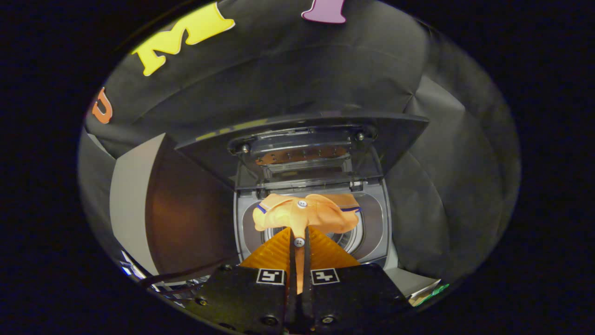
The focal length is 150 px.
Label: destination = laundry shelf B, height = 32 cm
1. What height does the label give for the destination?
The label gives a height of 32 cm.
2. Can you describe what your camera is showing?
A gripper is at an orange piece of clothing over the opening of a grey appliance with its dark lid raised, with black material behind it and colourful letters near the top left.
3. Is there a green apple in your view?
No, I don't see a green apple.
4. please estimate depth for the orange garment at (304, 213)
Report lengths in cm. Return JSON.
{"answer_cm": 14.5}
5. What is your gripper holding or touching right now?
My gripper appears to be pinching a piece of orange fabric.
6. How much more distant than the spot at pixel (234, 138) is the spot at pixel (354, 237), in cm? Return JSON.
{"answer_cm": 14.5}
